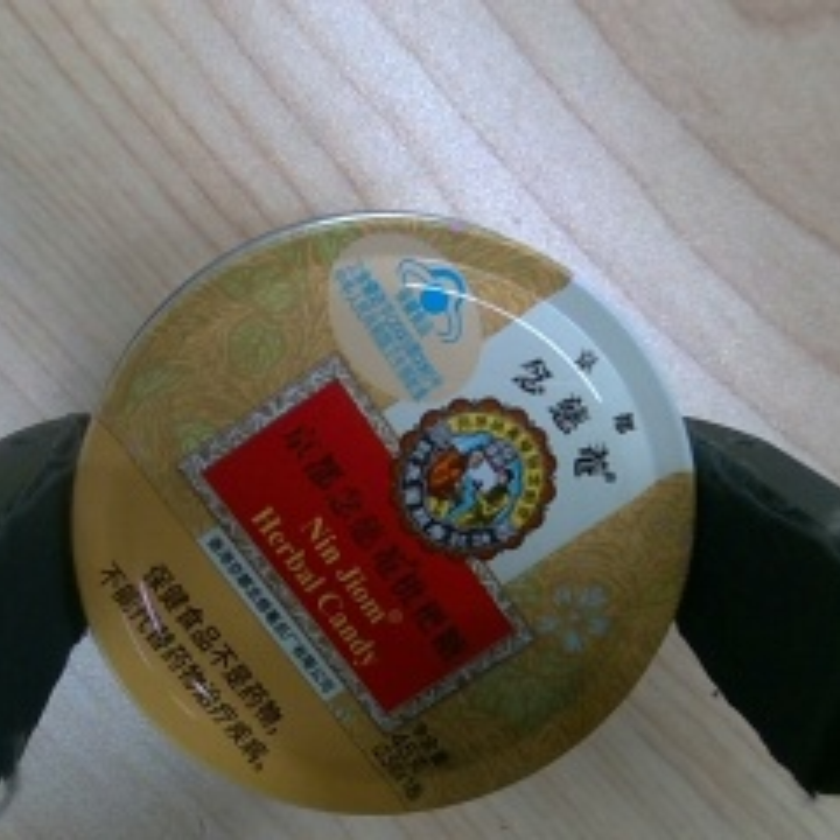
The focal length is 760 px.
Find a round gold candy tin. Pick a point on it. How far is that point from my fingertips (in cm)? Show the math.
Where the fingertips would meet: pixel (370, 463), depth ≈ 11.2 cm
Round gold candy tin: pixel (386, 495), depth ≈ 7.8 cm
Forward = object depth - fingertip depth = 7.8 - 11.2 = -3.4 cm
Right of the fingertips ≈ -0.1 cm
Down from the fingertips ≈ 0.1 cm
Total distance = √(forward² + right² + down²) = √((-3.4)² + (-0.1)² + 0.1²) = 3.4 cm
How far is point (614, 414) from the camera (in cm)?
7.8
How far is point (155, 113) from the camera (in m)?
0.095
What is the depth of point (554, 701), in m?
0.083
